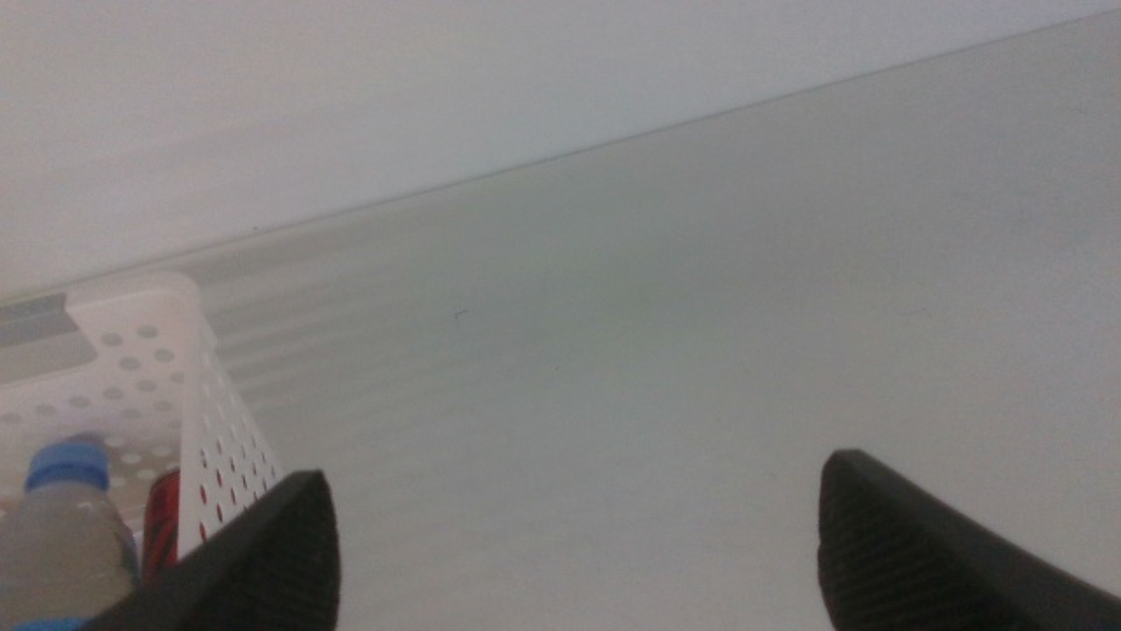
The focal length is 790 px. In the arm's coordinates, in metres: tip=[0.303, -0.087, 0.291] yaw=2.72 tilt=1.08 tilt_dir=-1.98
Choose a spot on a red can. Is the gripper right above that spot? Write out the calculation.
Red can: pixel (162, 516)
Going straight down, the gripper lands: below the picture
Error right in the picture: about -0.190 m
Error up in the picture: about 0.112 m
Picture right, in the arm's axes = (cos(yaw), sin(yaw)) = (cos(2.72), sin(2.72)) = (-0.912, 0.409)
Picture up, in the arm's axes = (-sin(yaw), cos(yaw)) = (-0.409, -0.912)
Move = error right * picture right + error up * picture up = -0.190 * (-0.912, 0.409) + 0.112 * (-0.409, -0.912) = (0.127, -0.180) m
New position = tip + move = (0.303, -0.087) + (0.127, -0.180) = (0.430, -0.267) m
Distance to move = sqrt(0.127^2 + (-0.180)^2) = 0.220 m
Lined up (within 0.02 m)? 0.220 >= 0.02, so no
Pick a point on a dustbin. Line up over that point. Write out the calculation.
Dustbin: pixel (221, 437)
Going straight down, the gripper lands: below the picture
Error right in the picture: about -0.147 m
Error up in the picture: about 0.120 m
Picture right, in the arm's axes = (cos(yaw), sin(yaw)) = (cos(2.72), sin(2.72)) = (-0.912, 0.409)
Picture up, in the arm's axes = (-sin(yaw), cos(yaw)) = (-0.409, -0.912)
Move = error right * picture right + error up * picture up = -0.147 * (-0.912, 0.409) + 0.120 * (-0.409, -0.912) = (0.085, -0.170) m
New position = tip + move = (0.303, -0.087) + (0.085, -0.170) = (0.388, -0.257) m
Distance to move = sqrt(0.085^2 + (-0.170)^2) = 0.190 m
Lined up already (within 0.02 m)? 0.190 >= 0.02, so no
